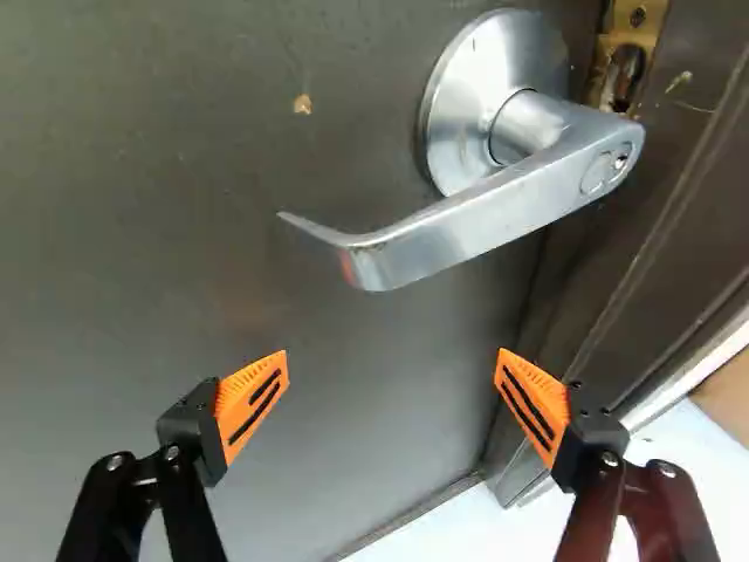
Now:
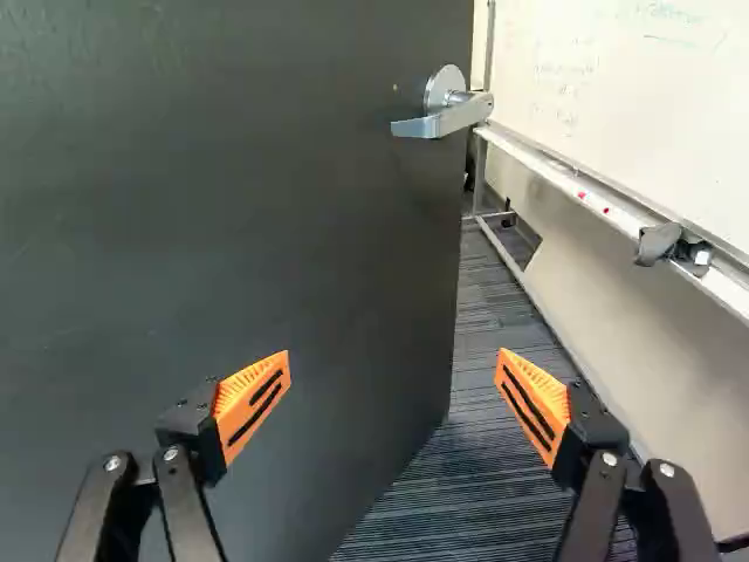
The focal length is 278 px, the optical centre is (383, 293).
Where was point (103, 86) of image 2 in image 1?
out of view
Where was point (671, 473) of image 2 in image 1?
on the gripper
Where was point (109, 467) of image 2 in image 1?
on the gripper
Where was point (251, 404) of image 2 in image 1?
on the gripper
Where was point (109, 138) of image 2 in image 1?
out of view
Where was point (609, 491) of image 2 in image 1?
on the gripper
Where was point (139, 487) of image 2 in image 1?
on the gripper
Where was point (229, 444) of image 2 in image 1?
on the gripper
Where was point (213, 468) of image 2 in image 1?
on the gripper
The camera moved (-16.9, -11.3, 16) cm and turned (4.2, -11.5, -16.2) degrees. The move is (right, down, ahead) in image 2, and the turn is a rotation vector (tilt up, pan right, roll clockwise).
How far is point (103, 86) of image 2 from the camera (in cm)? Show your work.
Match in image 1: out of view, so can't triangulate
Estimated depth: about 16.4 cm
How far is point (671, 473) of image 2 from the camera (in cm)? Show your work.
Match in image 1: it moves with the camera, so can't triangulate
Estimated depth: about 9.5 cm
